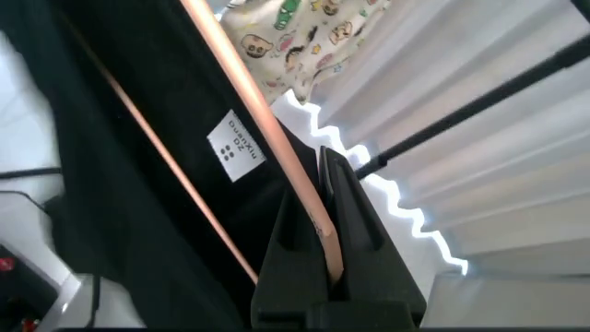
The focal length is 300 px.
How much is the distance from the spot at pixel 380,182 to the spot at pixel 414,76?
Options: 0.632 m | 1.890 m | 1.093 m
0.632 m
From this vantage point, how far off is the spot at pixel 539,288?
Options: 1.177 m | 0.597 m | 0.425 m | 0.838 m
1.177 m
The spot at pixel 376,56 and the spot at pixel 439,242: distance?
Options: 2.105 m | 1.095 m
1.095 m
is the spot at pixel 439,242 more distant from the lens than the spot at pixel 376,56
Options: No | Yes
Yes
